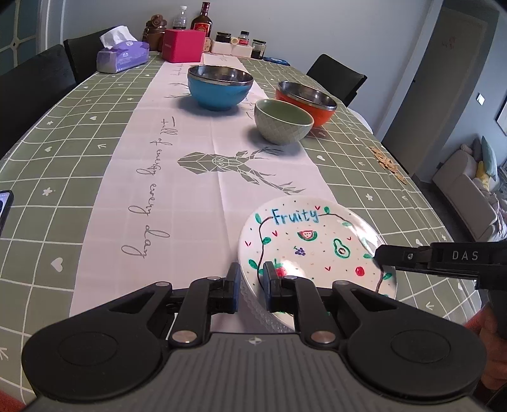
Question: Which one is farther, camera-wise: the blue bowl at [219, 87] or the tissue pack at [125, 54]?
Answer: The tissue pack is farther.

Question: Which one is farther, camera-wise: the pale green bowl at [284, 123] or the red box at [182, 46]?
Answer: The red box is farther.

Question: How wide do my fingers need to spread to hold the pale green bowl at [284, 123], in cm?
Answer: Probably around 9 cm.

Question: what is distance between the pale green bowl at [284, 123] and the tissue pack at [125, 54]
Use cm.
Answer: I get 56 cm.

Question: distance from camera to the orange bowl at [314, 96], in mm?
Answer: That's 456 mm.

